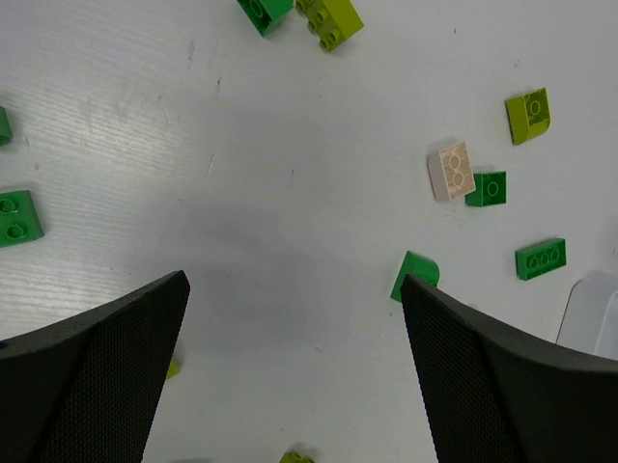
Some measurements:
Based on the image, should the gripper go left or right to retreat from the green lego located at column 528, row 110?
left
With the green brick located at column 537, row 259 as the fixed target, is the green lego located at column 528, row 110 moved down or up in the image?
down
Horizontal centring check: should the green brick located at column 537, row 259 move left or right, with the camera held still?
left
